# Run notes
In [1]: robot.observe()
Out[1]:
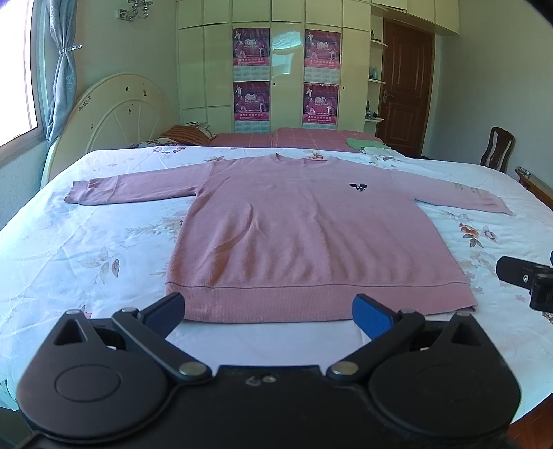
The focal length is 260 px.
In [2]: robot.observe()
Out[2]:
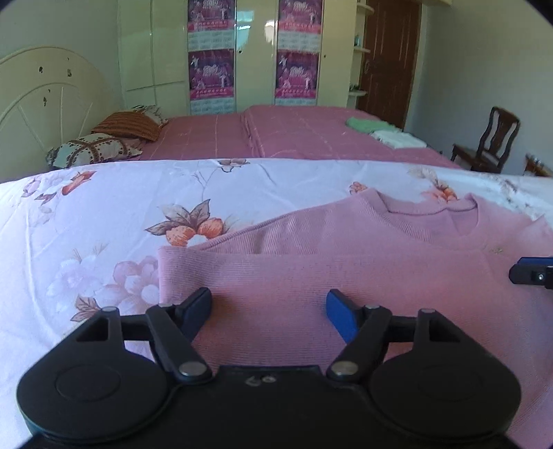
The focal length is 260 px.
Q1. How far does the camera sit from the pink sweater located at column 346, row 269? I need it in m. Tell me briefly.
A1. Close to 0.17 metres.

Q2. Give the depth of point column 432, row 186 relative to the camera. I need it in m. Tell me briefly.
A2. Around 0.29 metres.

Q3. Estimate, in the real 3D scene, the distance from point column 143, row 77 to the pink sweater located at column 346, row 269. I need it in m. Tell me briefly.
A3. About 2.31 metres apart.

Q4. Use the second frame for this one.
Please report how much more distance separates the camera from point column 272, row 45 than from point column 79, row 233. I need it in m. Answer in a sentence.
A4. It's 1.57 metres deeper.

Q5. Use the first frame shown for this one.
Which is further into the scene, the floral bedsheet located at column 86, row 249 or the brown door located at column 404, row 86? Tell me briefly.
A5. Probably the brown door.

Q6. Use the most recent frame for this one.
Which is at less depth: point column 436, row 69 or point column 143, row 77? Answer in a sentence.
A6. Point column 143, row 77 is closer.

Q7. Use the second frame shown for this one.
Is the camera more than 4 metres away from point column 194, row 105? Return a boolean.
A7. false

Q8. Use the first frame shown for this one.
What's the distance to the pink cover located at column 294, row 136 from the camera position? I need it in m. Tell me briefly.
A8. Close to 1.96 metres.

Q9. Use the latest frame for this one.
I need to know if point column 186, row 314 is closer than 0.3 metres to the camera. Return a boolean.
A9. true

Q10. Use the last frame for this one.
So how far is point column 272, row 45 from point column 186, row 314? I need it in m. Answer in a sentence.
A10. They're about 2.33 metres apart.

